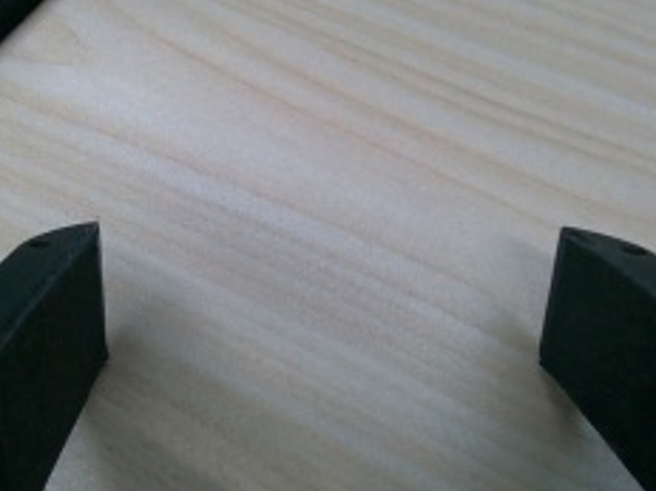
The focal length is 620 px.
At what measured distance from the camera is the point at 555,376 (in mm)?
105

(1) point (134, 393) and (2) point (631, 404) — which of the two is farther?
(1) point (134, 393)

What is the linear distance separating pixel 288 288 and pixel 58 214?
0.05 metres

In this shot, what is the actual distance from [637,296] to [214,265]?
6.7 centimetres

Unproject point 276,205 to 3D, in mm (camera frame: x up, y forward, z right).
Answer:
(8, 118, -10)

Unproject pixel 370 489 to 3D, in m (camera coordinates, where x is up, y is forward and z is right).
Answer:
(-0.037, 0.097, 0.006)

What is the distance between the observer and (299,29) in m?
0.14

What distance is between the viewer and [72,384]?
76 mm

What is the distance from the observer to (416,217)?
12.0 centimetres

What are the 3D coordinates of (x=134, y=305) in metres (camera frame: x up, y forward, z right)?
(-0.011, 0.106, -0.034)

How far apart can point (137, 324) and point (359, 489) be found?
45 millimetres

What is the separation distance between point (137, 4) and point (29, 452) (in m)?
0.11

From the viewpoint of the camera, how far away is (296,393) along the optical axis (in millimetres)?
102

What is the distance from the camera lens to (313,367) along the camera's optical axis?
0.10m

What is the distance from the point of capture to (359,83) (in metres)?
0.13

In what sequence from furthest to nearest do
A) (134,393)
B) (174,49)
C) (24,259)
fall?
(174,49) > (134,393) > (24,259)

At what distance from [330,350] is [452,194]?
40 millimetres

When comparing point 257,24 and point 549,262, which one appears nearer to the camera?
point 549,262

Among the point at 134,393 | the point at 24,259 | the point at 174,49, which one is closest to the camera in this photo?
the point at 24,259

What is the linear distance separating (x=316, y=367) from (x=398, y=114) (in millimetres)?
57

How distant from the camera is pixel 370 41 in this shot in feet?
0.46

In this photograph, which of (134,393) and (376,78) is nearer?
(134,393)

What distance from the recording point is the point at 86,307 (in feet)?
0.26
